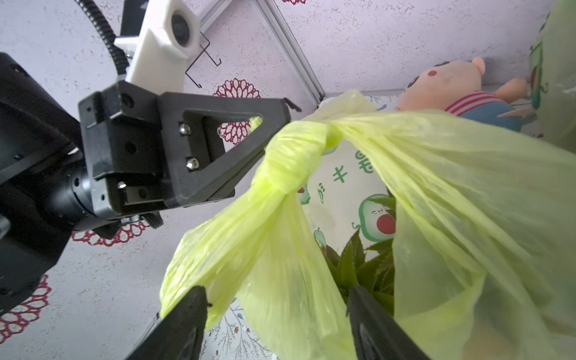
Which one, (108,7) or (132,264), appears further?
(132,264)

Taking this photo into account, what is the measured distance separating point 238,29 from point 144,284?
69.6cm

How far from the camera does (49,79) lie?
37.7 centimetres

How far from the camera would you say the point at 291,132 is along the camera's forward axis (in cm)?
10.8

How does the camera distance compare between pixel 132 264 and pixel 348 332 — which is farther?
pixel 132 264

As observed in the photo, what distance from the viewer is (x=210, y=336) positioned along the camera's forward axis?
46.3 centimetres

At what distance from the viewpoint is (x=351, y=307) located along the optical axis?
9.7cm

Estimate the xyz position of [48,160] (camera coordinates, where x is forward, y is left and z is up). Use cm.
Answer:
(13.9, 16.5, 1.2)

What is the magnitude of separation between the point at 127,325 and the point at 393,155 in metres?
0.79

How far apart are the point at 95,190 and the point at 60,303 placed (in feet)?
2.04

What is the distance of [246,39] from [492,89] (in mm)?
548

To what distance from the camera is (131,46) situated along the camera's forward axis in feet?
0.48

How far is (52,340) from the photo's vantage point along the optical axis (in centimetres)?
48.5

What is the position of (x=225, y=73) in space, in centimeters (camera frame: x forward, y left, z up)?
(56.3, 16.8, 26.6)

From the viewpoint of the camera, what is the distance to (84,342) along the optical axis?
52.8 cm

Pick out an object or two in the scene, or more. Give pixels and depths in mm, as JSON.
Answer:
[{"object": "tight wrap", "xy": [292, 155], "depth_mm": 104}]

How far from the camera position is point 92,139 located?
0.372 feet
